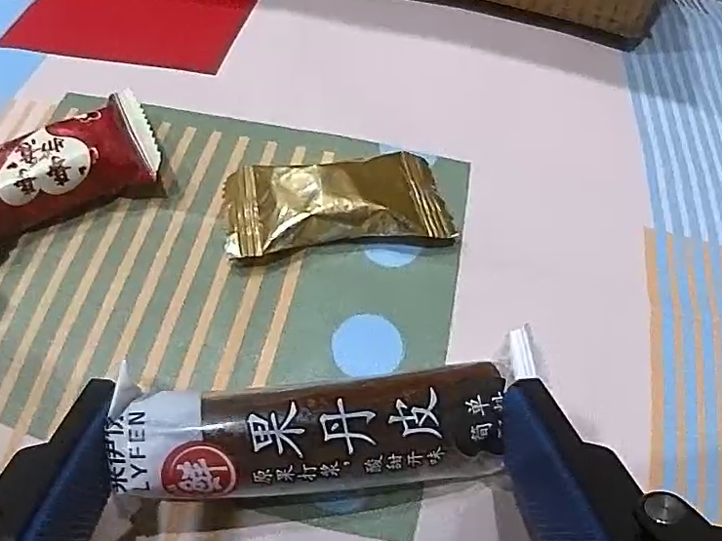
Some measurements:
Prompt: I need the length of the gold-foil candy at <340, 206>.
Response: 57 mm.

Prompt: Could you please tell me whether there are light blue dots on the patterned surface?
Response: Yes, there are light blue dots on the green part of the surface.

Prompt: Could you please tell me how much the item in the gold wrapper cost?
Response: I'm sorry, but I can't tell its price from the photo.

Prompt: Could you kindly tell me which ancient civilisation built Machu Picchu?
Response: The Inca.

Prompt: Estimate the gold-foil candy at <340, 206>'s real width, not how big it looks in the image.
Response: 22 mm.

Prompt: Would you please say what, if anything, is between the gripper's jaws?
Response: A dark bar in a clear wrapper with Chinese writing is between the jaws, which appear to be touching its ends.

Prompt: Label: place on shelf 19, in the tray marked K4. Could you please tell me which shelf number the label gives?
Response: Shelf 19.

